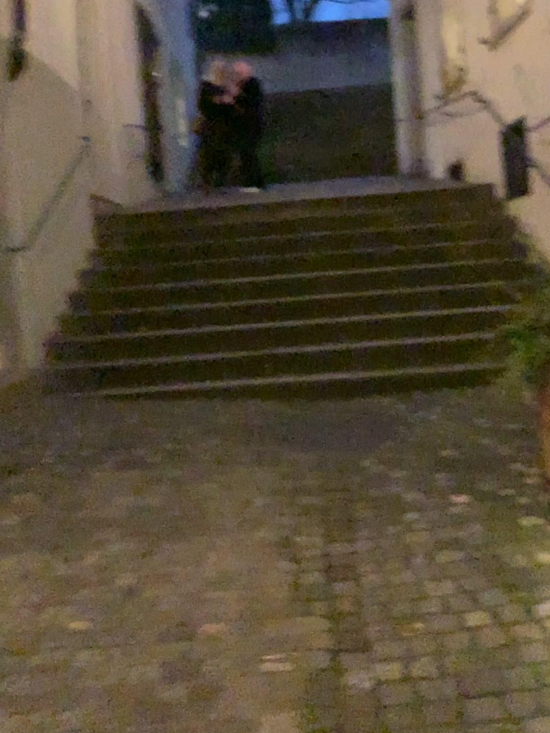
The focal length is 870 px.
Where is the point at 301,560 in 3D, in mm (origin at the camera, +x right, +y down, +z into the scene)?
(94, 684, 3141)

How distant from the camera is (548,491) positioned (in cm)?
340

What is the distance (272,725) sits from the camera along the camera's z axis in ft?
7.30

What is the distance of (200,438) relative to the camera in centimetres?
466

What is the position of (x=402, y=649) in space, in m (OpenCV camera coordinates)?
(0.36, 0.79, 2.51)

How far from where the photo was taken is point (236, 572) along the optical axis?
3079 mm

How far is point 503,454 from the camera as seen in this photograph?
3.98m

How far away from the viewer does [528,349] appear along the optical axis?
3.26 m

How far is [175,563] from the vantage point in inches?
125

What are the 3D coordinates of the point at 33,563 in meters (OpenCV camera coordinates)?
(-0.88, 0.72, 3.28)

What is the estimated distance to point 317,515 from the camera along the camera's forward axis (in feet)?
11.6

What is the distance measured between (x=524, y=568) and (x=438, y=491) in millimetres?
840

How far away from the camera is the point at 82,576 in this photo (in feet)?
10.3
